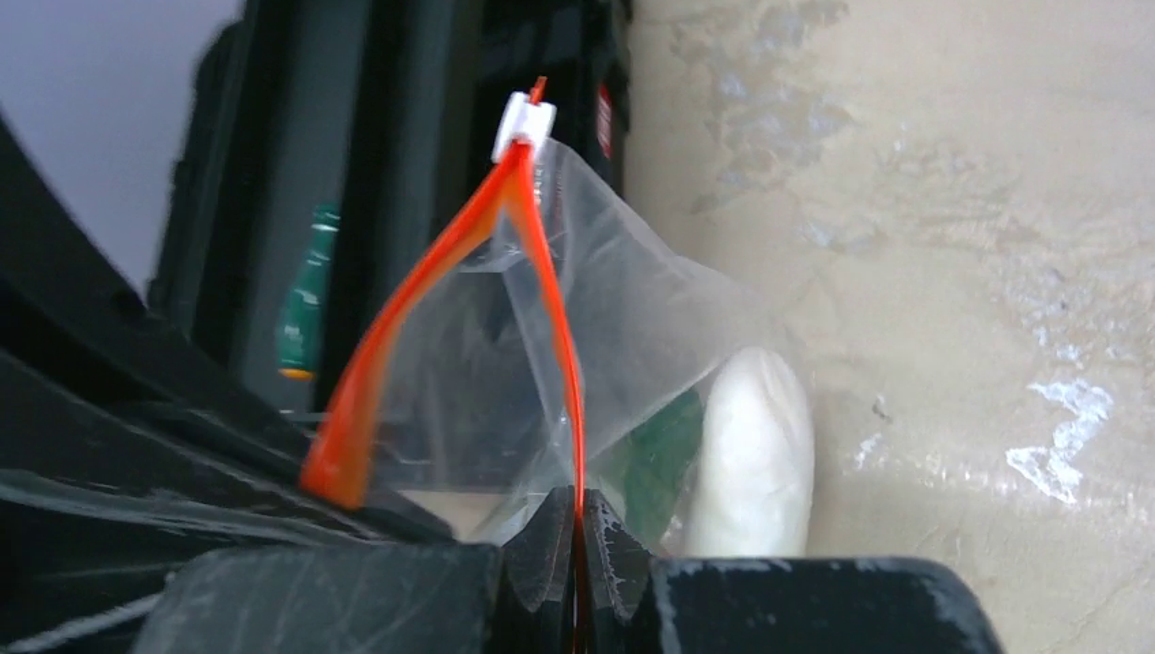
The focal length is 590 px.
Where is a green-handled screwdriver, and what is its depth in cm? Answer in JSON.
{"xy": [303, 305], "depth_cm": 27.2}
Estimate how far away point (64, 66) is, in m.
0.531
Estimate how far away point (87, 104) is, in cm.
55.0
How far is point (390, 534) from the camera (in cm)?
12.0
